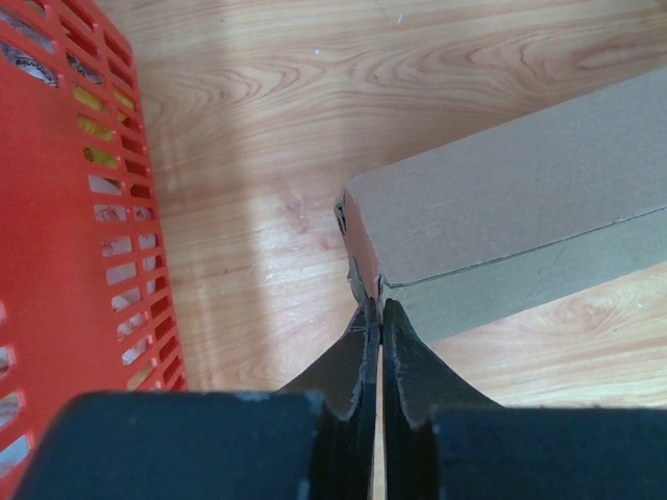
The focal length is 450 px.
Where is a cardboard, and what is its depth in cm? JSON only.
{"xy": [661, 166], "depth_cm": 16.9}
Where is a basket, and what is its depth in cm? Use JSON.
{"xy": [56, 327], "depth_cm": 17.7}
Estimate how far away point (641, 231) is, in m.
0.17
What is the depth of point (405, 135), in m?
0.34
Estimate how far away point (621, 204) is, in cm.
16.3
